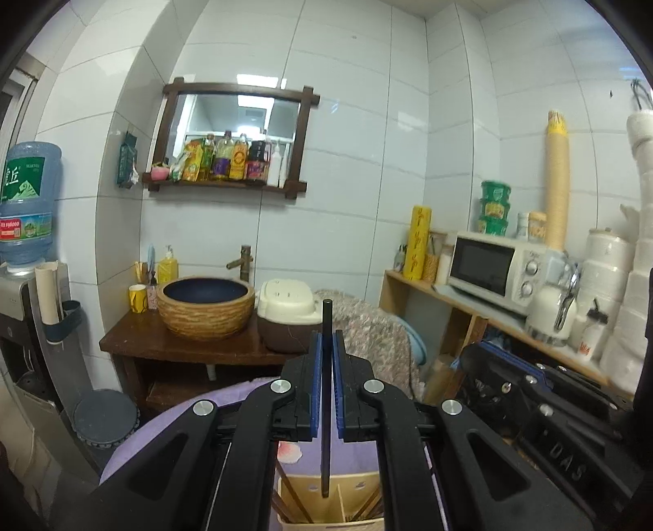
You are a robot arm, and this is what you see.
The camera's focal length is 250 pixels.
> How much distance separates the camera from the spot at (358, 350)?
82.9 cm
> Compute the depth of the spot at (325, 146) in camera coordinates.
111.1 cm
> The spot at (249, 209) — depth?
107.7 cm
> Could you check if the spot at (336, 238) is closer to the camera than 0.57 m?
no
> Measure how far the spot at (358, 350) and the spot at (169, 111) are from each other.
131.8 cm
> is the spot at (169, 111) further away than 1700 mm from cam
no
